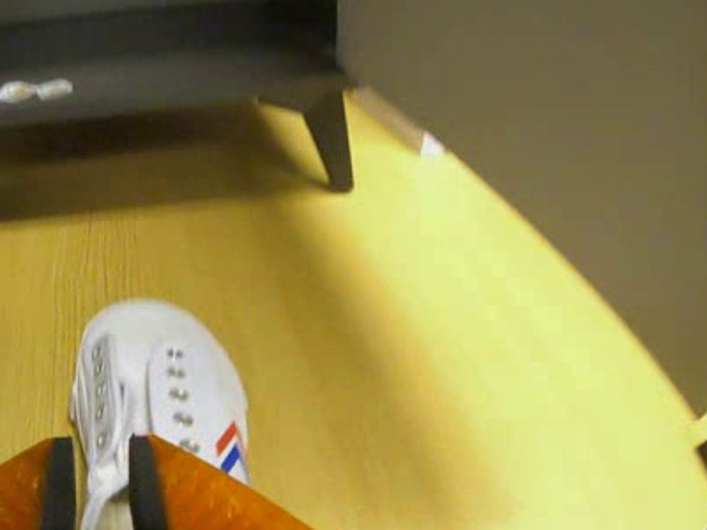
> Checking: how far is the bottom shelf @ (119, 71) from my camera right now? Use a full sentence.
The depth of the bottom shelf @ (119, 71) is 0.405 metres.
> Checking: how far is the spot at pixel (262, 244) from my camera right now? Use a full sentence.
The depth of the spot at pixel (262, 244) is 0.451 metres.
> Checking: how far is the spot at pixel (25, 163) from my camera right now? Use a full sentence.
The depth of the spot at pixel (25, 163) is 0.496 metres.
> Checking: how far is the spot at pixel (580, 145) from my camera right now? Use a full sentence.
The depth of the spot at pixel (580, 145) is 0.216 metres.
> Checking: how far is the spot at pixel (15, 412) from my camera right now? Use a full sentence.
The depth of the spot at pixel (15, 412) is 0.288 metres.
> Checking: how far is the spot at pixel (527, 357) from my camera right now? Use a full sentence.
The depth of the spot at pixel (527, 357) is 0.393 metres.
